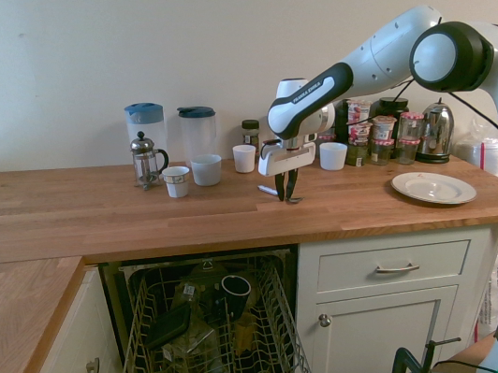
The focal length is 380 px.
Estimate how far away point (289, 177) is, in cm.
112.3
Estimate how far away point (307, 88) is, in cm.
80.9
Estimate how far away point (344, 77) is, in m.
0.75
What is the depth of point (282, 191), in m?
1.10
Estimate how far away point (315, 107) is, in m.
0.81
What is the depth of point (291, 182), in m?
1.12
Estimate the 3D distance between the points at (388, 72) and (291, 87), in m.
0.30
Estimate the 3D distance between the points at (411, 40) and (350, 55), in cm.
12.9
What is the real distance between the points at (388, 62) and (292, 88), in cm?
30.7
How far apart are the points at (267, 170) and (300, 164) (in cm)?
12.9
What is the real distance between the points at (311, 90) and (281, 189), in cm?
36.2
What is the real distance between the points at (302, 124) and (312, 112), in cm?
5.8
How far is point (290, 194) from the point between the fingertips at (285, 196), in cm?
1.8
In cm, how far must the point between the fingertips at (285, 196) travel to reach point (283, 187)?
4.7
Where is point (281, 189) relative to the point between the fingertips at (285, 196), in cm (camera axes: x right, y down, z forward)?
-1.3, -2.1, -4.1
